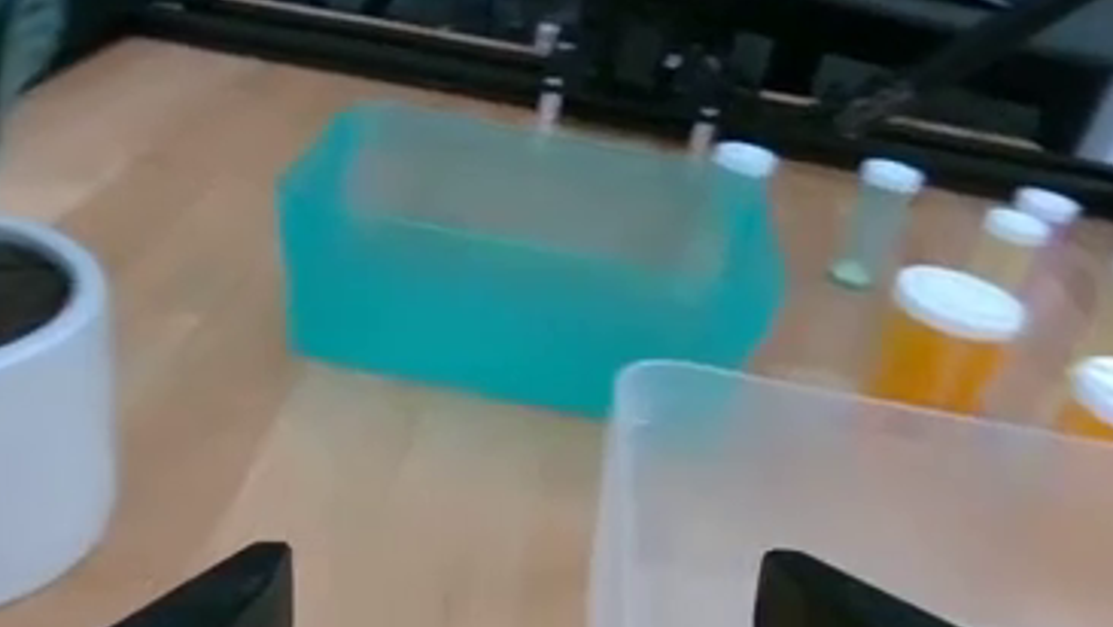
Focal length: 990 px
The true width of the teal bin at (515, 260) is 182 millimeters.
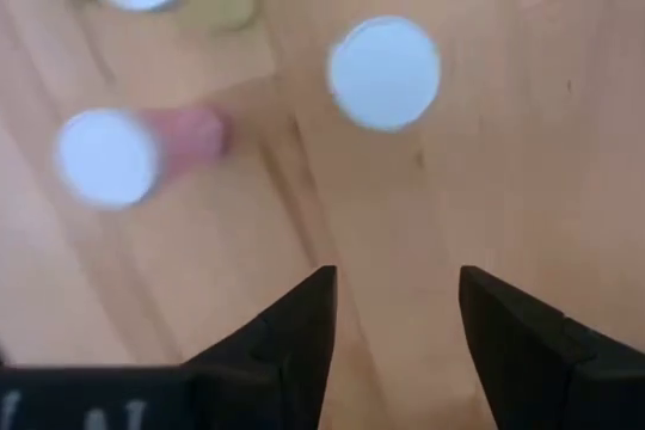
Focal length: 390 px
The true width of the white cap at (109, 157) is 25 millimeters.
